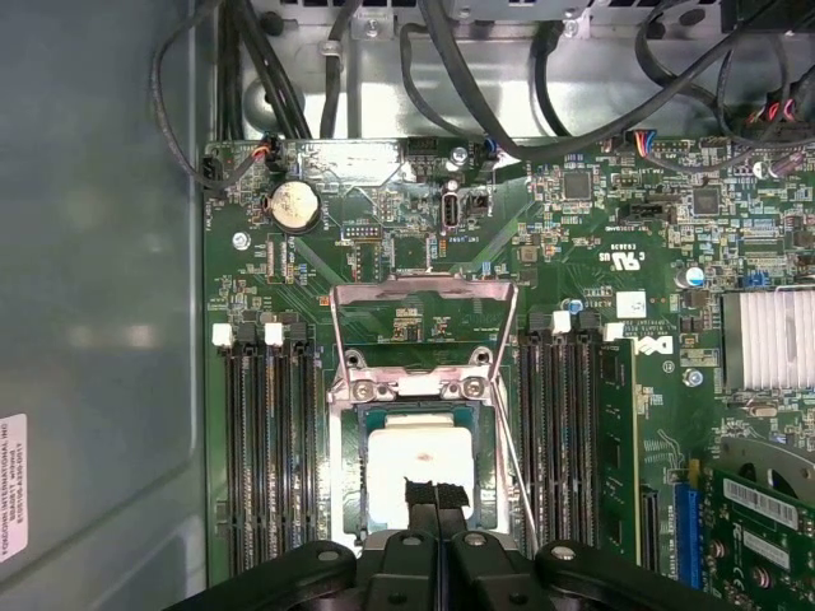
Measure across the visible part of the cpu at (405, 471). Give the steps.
True size ~ 4.5 cm
Endpoints: (365, 473), (473, 468)
Size in pixels = sqrt((473 - 365)**2 + (473 - 468)**2) = 108 px
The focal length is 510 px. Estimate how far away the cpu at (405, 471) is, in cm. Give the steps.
Distance from the camera = focal length * true size / size in pixels = 510 * 4.5 / 108 = 21.2 cm
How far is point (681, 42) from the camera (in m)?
0.242
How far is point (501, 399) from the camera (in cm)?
21.3
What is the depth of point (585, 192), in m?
0.223
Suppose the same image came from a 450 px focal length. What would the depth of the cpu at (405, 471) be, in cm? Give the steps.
Distance from the camera = focal length * true size / size in pixels = 450 * 4.5 / 108 = 18.8 cm
